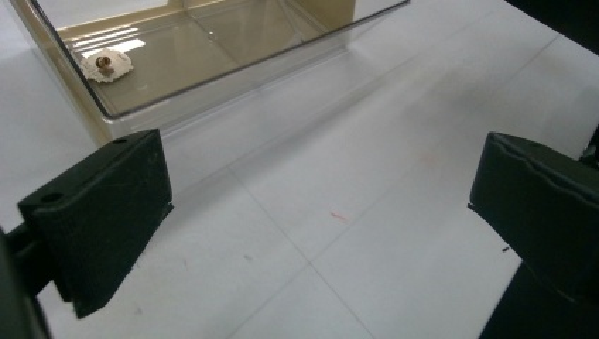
1. I'd like to know the distance between point column 554, row 98 and point column 194, row 288. Give it in centimeters. Just the number.
46.3
2. Depth-wise, which is further back, point column 311, row 95 or point column 554, row 98?
point column 554, row 98
3. distance camera point column 396, row 202
Give it in centimeters. Just the number.
24.5
4. Point column 195, row 223 or point column 445, row 123: which one is farther away from the camera?
point column 445, row 123
5. From this vantage point, how far off is point column 298, row 88 in centimeters? Just the number.
28.8
